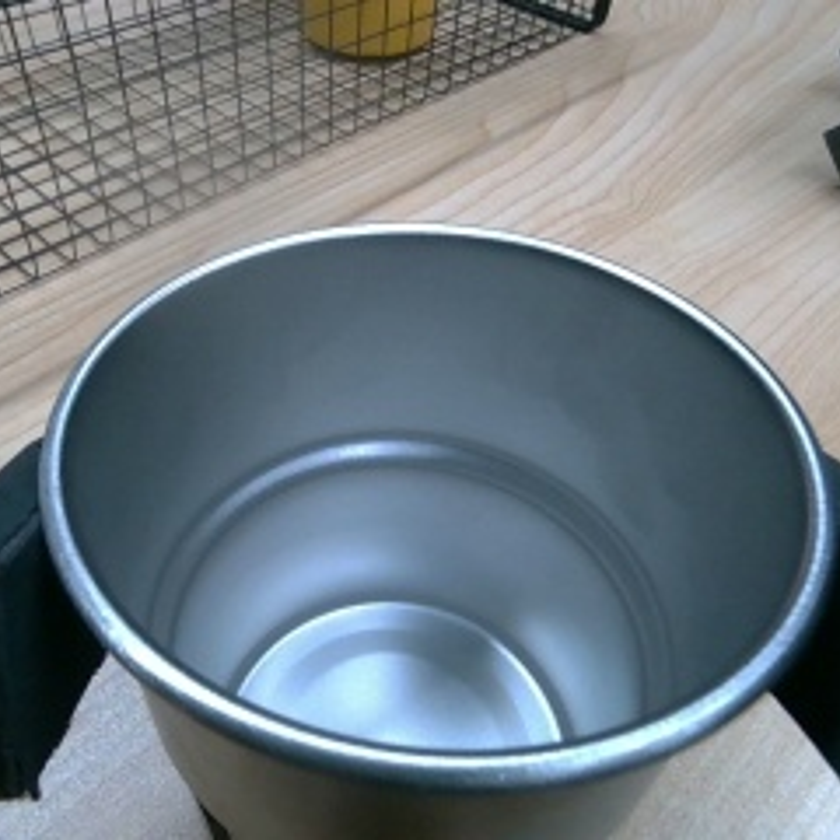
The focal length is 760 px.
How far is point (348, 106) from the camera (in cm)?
30.7
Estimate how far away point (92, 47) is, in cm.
34.3
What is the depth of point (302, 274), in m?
0.097
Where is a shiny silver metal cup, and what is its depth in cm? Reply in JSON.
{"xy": [435, 512], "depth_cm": 12.2}
